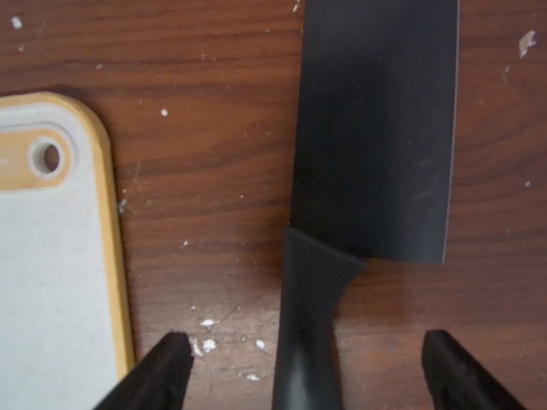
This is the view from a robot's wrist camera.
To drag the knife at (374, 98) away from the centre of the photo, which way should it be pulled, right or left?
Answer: Right
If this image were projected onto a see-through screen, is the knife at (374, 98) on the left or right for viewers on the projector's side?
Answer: Right
